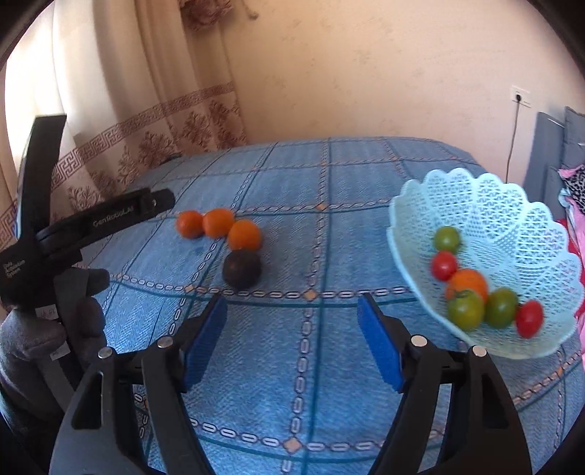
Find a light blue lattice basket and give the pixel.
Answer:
[486, 204]

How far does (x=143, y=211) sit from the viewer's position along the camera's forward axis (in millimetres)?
117

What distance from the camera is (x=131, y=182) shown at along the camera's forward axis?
48.6 cm

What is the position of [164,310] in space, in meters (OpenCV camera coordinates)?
(-0.131, 0.073, 0.199)

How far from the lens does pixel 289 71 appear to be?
2.673 feet

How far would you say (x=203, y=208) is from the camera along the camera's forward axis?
12.65 inches

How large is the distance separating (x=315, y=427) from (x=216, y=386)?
0.081 metres

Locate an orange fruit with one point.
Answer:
(468,283)

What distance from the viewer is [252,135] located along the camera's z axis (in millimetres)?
1072

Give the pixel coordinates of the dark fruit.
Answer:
(242, 268)

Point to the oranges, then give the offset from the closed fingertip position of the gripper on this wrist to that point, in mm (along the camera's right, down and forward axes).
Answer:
(218, 221), offset (-86, -58, 129)

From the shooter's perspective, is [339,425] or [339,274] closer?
[339,425]

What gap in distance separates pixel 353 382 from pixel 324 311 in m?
0.065

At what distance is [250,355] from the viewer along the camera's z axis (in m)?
0.159

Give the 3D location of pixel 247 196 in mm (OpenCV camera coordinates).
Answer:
(-62, -63, 323)

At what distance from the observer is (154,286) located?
22.4 centimetres

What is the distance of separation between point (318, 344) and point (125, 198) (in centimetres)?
16.9

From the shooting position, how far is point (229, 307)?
19.6cm

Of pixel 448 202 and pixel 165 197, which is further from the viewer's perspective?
pixel 448 202

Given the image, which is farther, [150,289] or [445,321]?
[150,289]

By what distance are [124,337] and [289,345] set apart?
17.9cm
